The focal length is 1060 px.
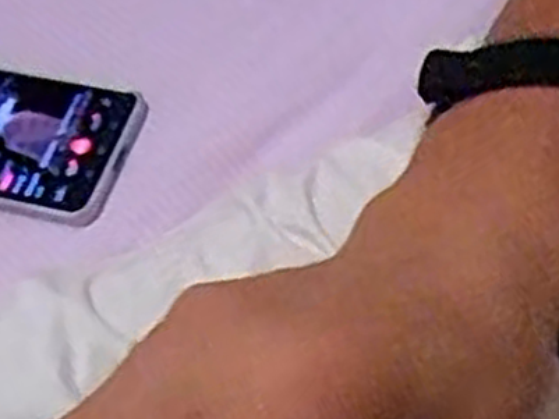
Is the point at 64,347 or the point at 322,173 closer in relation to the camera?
the point at 64,347

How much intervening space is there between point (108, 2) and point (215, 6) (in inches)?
2.24

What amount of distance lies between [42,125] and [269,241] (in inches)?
7.63

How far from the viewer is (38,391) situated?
0.341m

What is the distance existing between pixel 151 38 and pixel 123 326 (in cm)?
23.4

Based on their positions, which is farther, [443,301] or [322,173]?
[322,173]

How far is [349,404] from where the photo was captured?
6.77 inches

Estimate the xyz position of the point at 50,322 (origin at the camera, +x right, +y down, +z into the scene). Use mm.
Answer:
(-76, 38, 351)

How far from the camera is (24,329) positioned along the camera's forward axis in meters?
0.351

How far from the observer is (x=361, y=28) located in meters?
0.548

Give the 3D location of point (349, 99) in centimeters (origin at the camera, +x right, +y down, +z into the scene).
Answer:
(3.4, -5.3, 51.9)

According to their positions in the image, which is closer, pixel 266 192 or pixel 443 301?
pixel 443 301

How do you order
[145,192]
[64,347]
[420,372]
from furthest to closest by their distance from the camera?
[145,192]
[64,347]
[420,372]

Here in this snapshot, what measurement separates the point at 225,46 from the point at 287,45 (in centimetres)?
3.2

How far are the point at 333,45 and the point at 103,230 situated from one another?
155 millimetres

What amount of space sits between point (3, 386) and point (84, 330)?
31mm

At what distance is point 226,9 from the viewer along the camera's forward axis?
22.29 inches

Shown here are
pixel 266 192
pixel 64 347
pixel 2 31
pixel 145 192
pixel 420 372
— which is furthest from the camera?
pixel 2 31

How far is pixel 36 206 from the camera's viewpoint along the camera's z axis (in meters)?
0.497

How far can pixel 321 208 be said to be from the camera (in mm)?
379

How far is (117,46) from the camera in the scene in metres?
0.543

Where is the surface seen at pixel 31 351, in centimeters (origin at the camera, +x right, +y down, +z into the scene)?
(-8.2, 4.7, 34.6)

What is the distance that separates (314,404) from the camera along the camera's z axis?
0.169m
